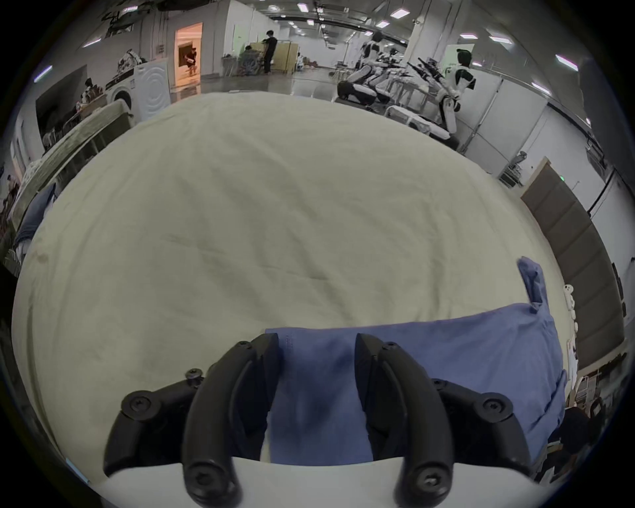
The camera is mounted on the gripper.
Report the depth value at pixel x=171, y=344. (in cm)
approx. 9.9 centimeters
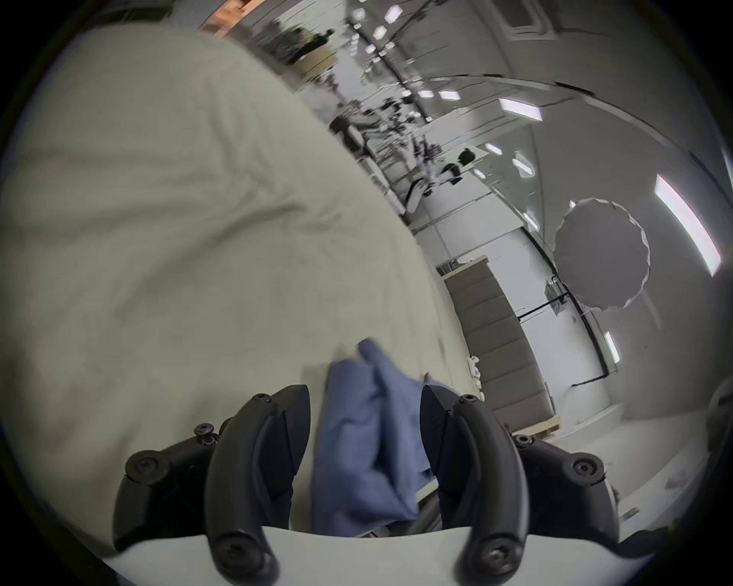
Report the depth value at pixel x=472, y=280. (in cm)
approx. 138.4 centimeters
